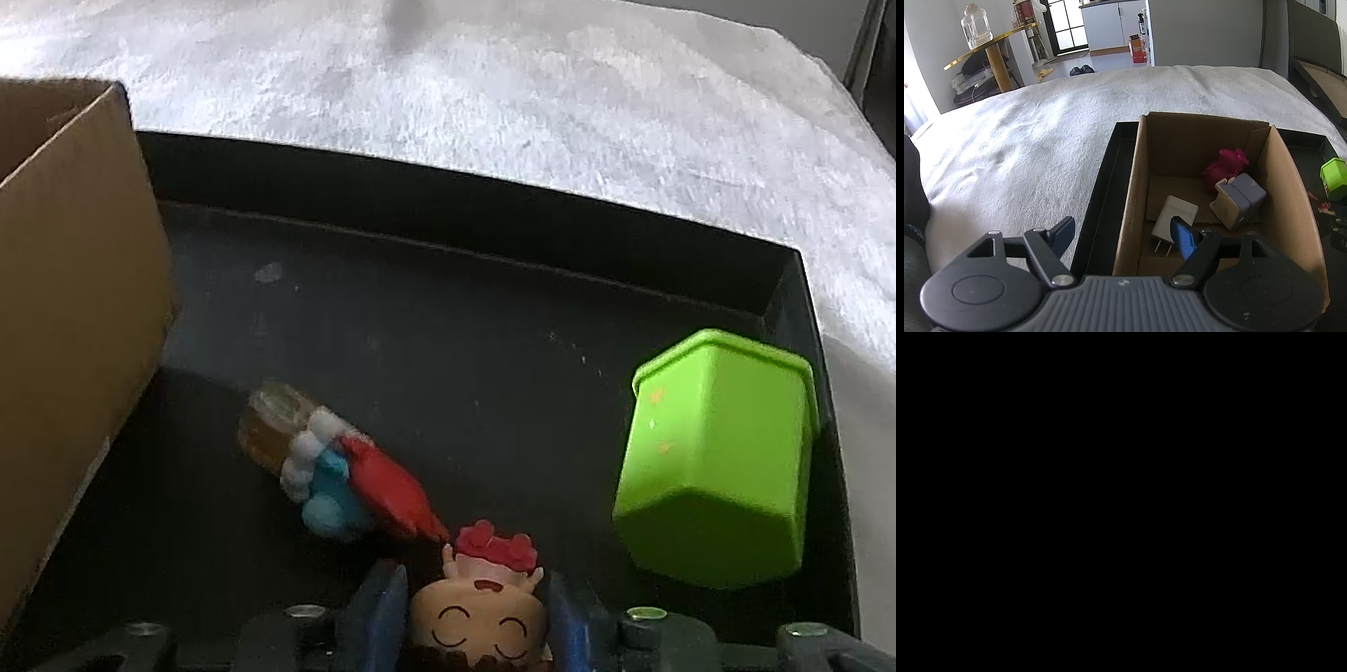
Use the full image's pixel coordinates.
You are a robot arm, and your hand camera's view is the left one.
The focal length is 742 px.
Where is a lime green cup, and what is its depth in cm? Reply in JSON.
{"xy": [715, 453], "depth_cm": 17.1}
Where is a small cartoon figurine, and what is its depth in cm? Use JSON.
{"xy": [482, 612], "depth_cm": 12.6}
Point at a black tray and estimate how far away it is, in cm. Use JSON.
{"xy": [509, 334], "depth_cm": 25.4}
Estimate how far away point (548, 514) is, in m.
0.207
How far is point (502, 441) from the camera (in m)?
0.223
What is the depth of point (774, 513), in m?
0.163
